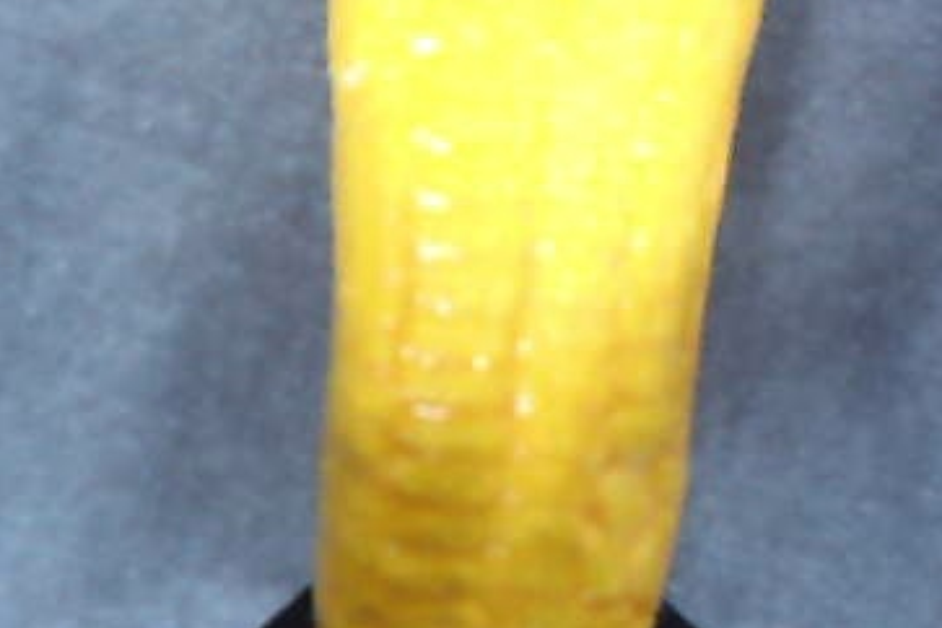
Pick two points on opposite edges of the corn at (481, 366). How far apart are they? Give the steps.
True span ≈ 3.3 cm
Edge pixels: (330, 365), (696, 369)
Span in pixels = sqrt((696 - 330)^2 + (369 - 365)^2) = 366 px
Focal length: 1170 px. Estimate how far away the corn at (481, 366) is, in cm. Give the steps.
Depth = focal length * true span / span in pixels = 1170 * 3.3 / 366 = 10.5 cm
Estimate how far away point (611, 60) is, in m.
0.10
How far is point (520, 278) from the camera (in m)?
0.10
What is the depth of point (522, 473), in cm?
10.0
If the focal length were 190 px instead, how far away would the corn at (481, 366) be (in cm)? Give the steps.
Depth = focal length * true span / span in pixels = 190 * 3.3 / 366 = 1.7 cm
